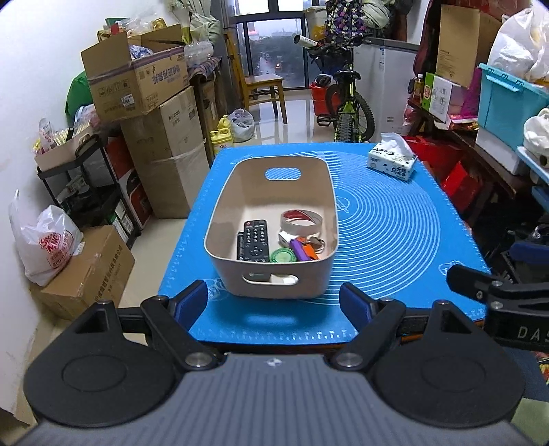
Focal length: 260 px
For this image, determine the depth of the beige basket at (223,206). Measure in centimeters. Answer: 47.0cm.
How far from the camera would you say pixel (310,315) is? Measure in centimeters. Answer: 39.8cm.
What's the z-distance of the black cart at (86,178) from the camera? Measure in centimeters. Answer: 85.9cm.
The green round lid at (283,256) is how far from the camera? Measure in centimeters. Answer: 47.1cm.
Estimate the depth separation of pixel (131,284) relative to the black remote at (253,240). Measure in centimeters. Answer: 50.7cm.
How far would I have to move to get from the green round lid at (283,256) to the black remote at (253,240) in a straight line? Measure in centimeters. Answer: 7.2cm.
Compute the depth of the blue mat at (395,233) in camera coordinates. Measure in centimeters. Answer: 51.4cm.
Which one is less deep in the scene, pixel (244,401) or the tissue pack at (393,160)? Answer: Pixel (244,401).
